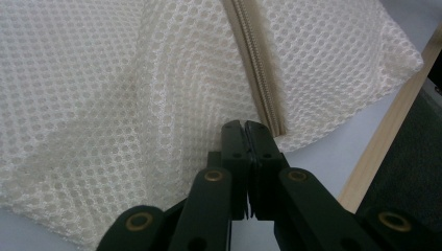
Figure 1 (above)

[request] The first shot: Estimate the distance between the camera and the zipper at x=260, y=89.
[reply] 0.103 metres
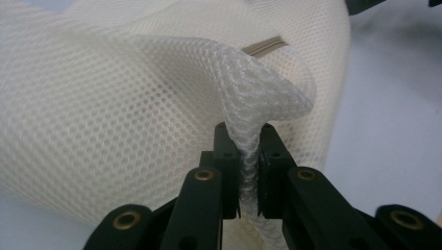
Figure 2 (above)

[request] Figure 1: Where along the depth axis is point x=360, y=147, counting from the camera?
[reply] 0.164 metres
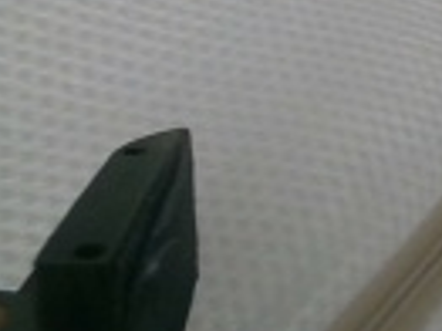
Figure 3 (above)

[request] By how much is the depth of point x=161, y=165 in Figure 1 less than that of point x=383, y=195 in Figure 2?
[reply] 0.079 metres
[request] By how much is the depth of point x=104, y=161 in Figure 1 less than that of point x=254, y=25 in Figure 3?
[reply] 0.050 metres
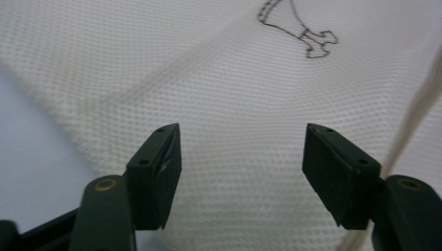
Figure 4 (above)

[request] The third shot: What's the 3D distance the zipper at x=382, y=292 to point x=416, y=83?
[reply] 0.053 metres
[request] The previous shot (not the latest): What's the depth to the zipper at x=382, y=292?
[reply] 0.150 metres
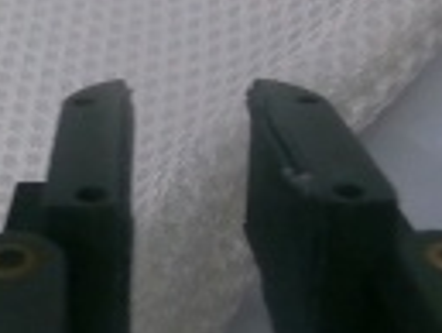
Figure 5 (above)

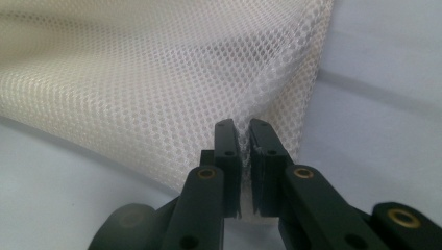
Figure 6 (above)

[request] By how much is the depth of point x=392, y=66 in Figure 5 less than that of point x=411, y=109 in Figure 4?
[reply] 0.080 metres
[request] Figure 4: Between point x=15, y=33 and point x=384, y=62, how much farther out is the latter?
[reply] 0.076 metres
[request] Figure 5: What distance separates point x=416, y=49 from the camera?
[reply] 0.130 metres
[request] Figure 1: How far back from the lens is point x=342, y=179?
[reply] 0.151 metres
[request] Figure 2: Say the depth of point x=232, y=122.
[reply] 0.092 metres
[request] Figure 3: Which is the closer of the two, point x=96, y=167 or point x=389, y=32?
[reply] point x=96, y=167
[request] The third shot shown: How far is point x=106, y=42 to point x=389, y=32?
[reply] 0.069 metres
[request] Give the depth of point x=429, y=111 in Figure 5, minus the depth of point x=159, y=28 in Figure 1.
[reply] 0.057 metres
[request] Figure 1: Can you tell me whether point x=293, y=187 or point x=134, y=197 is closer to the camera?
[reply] point x=293, y=187
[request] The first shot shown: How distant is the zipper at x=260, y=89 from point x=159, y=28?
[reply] 0.050 metres
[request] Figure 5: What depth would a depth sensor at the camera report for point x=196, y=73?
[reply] 0.129 metres
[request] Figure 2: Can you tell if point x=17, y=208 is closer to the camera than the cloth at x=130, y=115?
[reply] no
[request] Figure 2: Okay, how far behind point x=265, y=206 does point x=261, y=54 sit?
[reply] 0.102 metres
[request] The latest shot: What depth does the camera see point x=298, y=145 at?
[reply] 0.113 metres
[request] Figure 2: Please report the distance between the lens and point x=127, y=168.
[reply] 0.117 metres
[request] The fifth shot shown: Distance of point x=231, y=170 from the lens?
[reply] 0.102 metres
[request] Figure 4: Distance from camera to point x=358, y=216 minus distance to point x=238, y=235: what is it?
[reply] -0.057 metres
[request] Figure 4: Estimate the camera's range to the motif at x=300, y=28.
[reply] 0.222 metres
